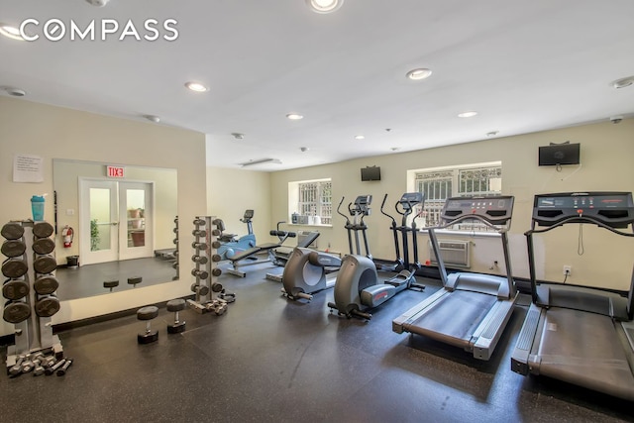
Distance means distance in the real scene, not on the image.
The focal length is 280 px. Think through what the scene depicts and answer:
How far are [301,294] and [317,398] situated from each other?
2.12 metres

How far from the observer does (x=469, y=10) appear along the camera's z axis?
1.58 metres

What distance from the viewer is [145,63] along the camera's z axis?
2.15 m

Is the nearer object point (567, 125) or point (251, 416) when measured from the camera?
point (251, 416)

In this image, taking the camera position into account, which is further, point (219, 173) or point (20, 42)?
point (219, 173)

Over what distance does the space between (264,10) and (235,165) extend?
6.29 meters

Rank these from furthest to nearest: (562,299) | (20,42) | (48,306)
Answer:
(562,299) → (48,306) → (20,42)

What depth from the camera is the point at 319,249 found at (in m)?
7.41

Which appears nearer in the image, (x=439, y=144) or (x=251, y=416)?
(x=251, y=416)

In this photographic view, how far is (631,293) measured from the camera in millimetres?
2779

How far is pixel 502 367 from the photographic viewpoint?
2.45 m

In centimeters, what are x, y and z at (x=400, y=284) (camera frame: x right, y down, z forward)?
(127, 112, 430)

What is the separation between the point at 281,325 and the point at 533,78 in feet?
11.4

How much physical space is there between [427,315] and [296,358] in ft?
4.83

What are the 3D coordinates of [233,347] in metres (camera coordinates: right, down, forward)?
(-0.82, 1.33, 2.78)

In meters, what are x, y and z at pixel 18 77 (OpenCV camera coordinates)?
(-2.49, -1.12, 2.36)

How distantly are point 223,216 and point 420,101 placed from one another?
6267 millimetres

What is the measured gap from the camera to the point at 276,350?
2.72 metres

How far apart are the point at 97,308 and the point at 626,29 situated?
5285mm

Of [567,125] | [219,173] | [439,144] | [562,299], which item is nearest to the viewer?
[562,299]

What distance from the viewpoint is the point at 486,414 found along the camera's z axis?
188cm

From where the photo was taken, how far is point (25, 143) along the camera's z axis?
2.85 metres

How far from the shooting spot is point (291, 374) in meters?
2.32
